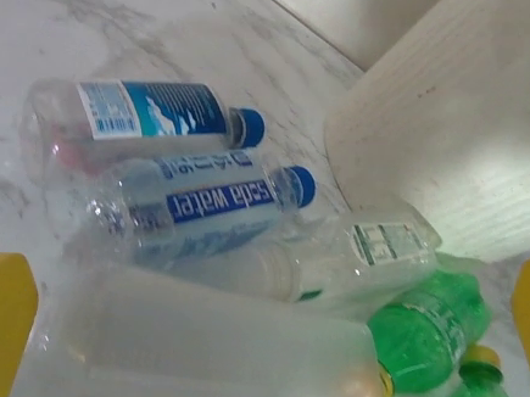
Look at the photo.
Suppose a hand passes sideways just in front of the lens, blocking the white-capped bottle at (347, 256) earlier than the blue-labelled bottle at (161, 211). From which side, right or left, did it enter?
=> right
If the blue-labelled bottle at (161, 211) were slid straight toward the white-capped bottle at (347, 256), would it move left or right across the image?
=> right
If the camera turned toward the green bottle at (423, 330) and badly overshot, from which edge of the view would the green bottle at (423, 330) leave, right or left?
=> left
